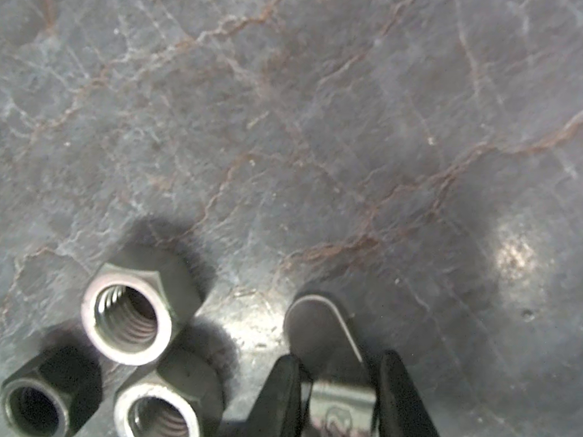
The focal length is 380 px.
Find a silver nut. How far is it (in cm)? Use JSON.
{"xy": [143, 330], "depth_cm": 9.7}
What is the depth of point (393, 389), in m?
0.080
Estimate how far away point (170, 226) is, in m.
0.098
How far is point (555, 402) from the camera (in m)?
0.092
